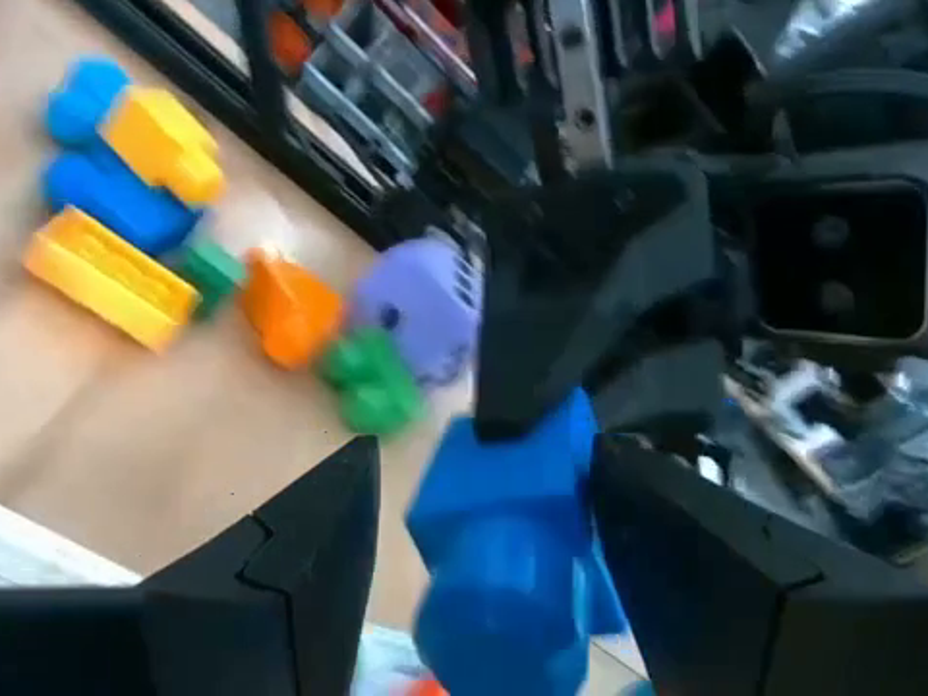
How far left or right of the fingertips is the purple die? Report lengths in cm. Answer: Left by 1.2 centimeters
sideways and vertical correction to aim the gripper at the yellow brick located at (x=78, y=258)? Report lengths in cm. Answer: Left by 15.6 centimeters; up by 0.1 centimeters
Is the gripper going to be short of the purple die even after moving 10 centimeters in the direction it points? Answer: Yes
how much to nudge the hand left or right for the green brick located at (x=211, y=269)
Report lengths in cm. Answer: Left by 11.7 centimeters
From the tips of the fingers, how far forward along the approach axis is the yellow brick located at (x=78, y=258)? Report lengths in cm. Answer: About 16.3 centimeters
